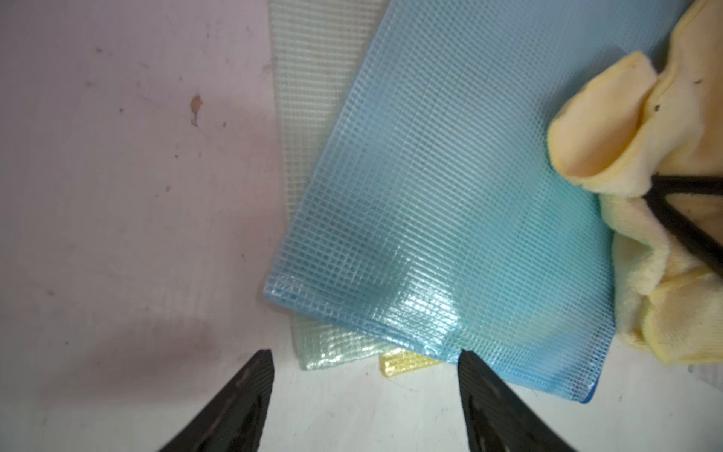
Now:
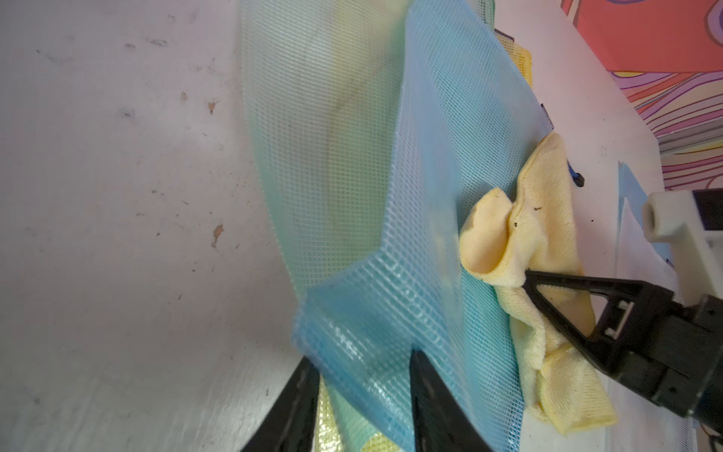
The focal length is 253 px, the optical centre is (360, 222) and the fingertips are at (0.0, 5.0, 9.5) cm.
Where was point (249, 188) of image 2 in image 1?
[226, 38]
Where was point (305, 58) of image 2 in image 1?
out of view
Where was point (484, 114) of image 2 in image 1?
out of view
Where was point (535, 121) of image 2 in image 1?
out of view
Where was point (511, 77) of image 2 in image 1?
out of view
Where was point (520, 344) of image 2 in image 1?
[625, 266]
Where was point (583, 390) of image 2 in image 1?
[711, 324]
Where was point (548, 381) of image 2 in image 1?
[659, 309]
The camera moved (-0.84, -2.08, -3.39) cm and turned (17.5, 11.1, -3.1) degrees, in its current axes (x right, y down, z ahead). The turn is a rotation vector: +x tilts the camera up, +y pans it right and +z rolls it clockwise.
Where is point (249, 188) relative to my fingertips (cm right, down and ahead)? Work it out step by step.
In image 1: (226, 38)
Lens distortion: small
With the camera's turn undone = (226, 38) rotated by (-17.5, -11.1, 3.1) degrees = (193, 116)
Disparity in y = 116 − 188 = -72 px
Pixels from centre = 116 − 222 = -106 px
Depth = (focal length × move down − pixels from centre × move ahead) ÷ disparity = (253 × (-2.08) − (-106) × (-3.39)) ÷ (-72) = (-526.24 − 359.34) ÷ (-72) = -885.58 ÷ (-72) = 12.3 cm
Right of the camera = (x − centre x) × depth ÷ focal length = (249 − 360) × 12.3 ÷ 253 = -5.4 cm
Down from the camera = (y − centre y) × depth ÷ focal length = (188 − 222) × 12.3 ÷ 253 = -1.7 cm
Offset = (right, down, depth) − fingertips = (-5.4, -1.7, 12.3) − (0.0, 5.0, 9.5) = (-5.4, -6.7, 2.8) cm
Between the fingers? no
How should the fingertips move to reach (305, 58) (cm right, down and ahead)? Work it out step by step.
In image 1: out of view, so can't triangulate
Depth ≈ 15.2 cm
Right of the camera ≈ -3.3 cm
Down from the camera ≈ -9.2 cm
Offset = (right, down, depth) − fingertips = (-3.3, -9.2, 15.2) − (0.0, 5.0, 9.5) = (-3.3, -14.2, 5.7) cm
Between the fingers? no
